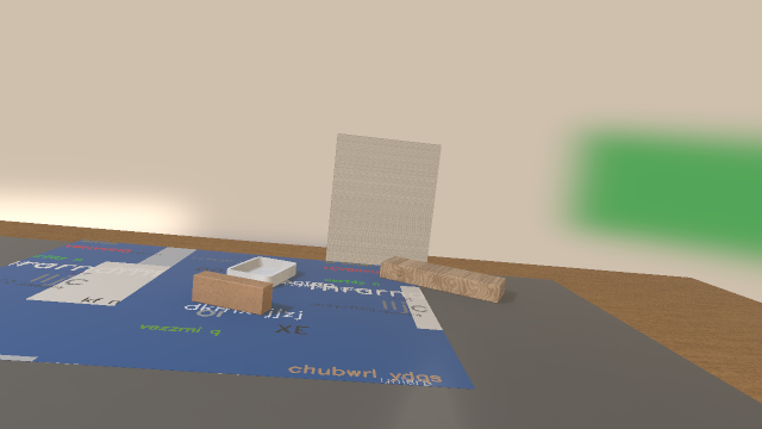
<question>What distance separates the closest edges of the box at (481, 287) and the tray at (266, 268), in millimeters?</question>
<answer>114 millimeters</answer>
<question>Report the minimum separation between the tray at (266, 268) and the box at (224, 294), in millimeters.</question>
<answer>56 millimeters</answer>
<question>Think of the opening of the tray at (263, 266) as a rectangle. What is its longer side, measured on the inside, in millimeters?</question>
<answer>74 millimeters</answer>
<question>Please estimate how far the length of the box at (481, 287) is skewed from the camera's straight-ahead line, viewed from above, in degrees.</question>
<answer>67°</answer>
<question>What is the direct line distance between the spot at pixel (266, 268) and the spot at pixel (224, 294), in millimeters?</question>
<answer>146 millimeters</answer>
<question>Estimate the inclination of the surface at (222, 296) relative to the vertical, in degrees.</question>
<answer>0°</answer>
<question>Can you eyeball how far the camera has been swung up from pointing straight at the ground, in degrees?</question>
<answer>83°</answer>
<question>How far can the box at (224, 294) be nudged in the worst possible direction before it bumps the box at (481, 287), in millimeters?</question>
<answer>199 millimeters</answer>
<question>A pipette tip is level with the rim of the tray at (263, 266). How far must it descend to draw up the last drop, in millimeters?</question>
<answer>11 millimeters</answer>
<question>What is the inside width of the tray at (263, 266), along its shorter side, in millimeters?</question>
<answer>50 millimeters</answer>
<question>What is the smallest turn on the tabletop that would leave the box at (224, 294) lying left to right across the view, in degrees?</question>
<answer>14°</answer>
